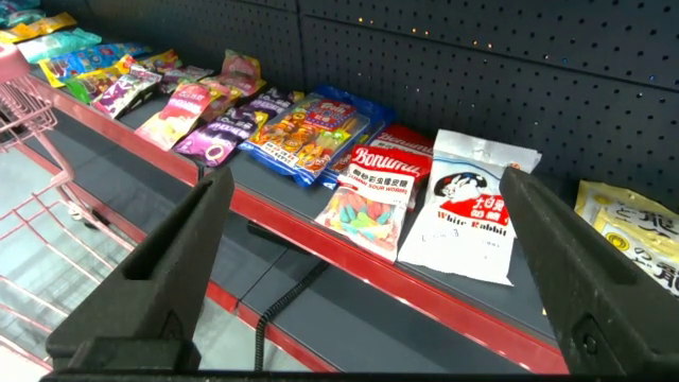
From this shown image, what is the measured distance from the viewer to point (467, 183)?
486 mm

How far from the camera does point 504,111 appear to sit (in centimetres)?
55.1

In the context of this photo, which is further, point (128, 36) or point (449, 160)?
point (128, 36)

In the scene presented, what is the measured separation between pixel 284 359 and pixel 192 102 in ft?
2.051

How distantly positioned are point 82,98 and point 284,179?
1.795 ft

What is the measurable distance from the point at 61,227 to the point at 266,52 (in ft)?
3.102

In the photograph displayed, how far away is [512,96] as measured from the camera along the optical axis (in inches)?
20.84

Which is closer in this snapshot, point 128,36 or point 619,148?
point 619,148

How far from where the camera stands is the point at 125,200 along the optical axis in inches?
43.93

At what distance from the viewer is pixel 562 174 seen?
0.561 meters

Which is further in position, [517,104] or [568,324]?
[517,104]

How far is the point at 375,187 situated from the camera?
506 millimetres

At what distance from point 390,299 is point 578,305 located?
799 millimetres

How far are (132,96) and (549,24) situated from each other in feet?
2.489

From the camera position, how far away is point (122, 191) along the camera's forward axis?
113.9 cm

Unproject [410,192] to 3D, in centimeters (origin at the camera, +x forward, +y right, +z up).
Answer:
(48.4, 9.7, -0.1)

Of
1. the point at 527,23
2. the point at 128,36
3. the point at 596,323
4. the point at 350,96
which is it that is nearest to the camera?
the point at 596,323

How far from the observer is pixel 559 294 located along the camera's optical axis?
0.296 feet

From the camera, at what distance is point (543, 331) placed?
1.268 ft

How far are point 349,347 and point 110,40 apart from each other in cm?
108.0

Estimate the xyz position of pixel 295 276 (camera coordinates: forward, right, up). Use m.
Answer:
(0.897, -0.114, -0.217)

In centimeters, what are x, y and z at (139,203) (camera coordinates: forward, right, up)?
(110.3, -63.6, -3.6)

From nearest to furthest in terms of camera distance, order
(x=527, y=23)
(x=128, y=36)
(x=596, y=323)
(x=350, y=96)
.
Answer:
1. (x=596, y=323)
2. (x=527, y=23)
3. (x=350, y=96)
4. (x=128, y=36)
